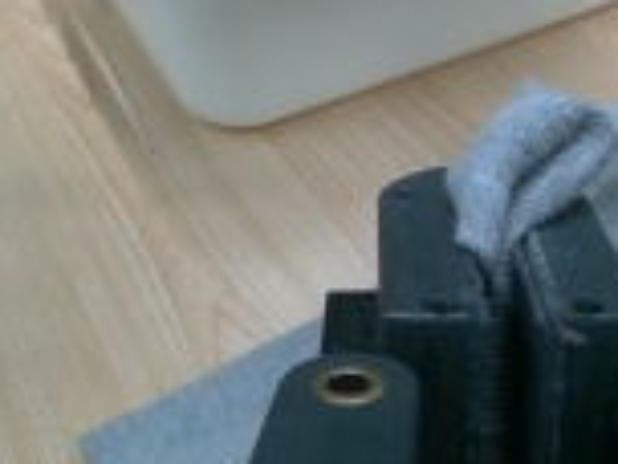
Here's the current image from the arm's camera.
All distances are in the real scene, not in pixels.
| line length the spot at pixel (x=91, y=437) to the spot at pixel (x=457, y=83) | 8.6 inches. |
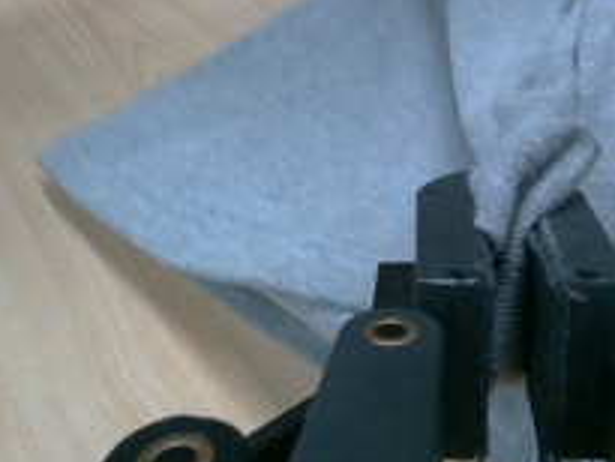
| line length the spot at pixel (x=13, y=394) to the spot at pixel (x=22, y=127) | 4.9 inches. |
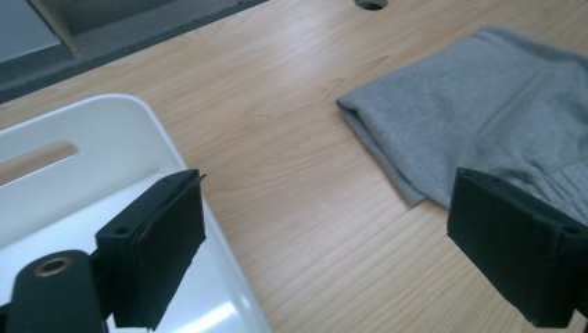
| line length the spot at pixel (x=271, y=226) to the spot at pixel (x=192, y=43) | 10.6 inches. |
